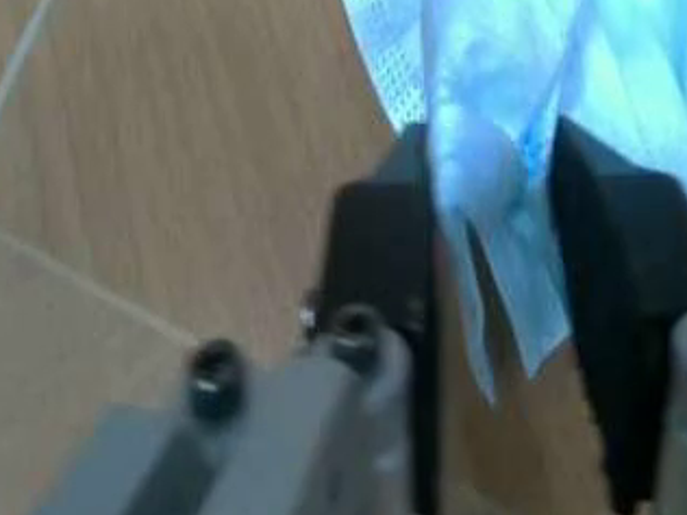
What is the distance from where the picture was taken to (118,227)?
0.189m

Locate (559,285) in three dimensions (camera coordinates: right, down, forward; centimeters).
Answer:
(4.0, 0.4, 12.8)

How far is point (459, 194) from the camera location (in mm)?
117

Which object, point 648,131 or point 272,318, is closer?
point 648,131

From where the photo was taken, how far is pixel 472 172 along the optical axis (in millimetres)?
118

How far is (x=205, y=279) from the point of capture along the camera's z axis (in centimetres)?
18.1

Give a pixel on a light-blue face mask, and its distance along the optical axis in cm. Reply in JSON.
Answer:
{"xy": [642, 9], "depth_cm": 13.2}

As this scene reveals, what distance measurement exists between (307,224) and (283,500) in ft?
0.376

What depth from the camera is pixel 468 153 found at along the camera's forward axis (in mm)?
118

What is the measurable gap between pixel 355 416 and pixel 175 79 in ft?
0.438

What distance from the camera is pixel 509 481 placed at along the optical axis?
0.511 ft

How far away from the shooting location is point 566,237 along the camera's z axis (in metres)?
0.115

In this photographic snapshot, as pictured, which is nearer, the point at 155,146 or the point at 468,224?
the point at 468,224

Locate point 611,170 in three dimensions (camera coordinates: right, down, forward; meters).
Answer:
(0.040, -0.010, 0.101)

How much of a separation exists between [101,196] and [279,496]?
0.467ft

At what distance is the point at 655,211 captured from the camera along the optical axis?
9.3cm

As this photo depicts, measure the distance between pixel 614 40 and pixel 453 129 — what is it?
0.039 m

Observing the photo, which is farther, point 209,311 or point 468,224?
point 209,311
